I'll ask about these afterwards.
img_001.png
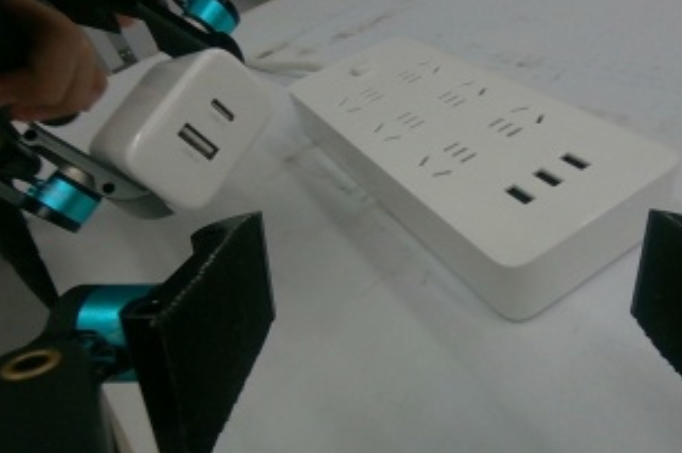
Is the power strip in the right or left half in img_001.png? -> Right.
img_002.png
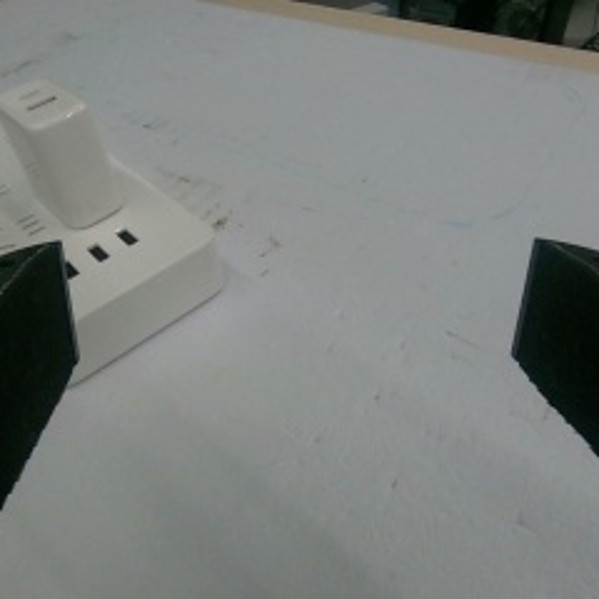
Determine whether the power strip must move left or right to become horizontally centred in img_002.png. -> Right.
